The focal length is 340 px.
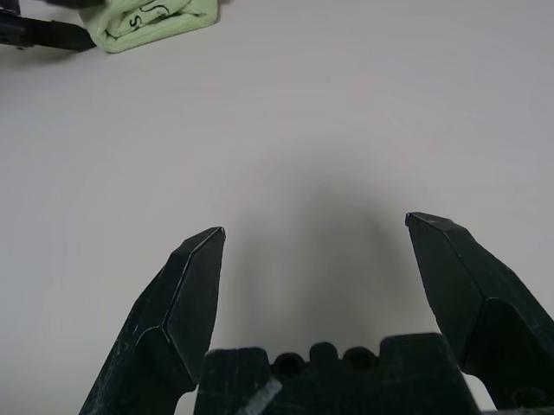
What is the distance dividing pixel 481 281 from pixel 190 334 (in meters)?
0.074

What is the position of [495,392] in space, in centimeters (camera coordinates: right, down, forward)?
(5.1, 4.3, 7.8)

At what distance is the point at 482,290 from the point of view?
0.079 m

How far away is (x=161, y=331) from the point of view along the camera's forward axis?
77 mm

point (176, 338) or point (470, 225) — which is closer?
point (176, 338)

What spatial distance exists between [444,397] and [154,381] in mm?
59

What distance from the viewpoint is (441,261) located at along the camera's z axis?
0.326 ft

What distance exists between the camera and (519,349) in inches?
2.80

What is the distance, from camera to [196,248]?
10.4 centimetres

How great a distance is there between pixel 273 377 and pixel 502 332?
55 mm

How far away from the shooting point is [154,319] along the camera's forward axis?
3.09 inches

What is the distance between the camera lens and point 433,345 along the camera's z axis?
0.203ft

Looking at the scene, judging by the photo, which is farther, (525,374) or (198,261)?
(198,261)

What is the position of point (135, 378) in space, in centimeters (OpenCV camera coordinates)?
(-2.8, 3.5, 6.9)

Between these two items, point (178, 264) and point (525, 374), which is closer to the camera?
point (525, 374)

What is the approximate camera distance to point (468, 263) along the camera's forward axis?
3.44 inches
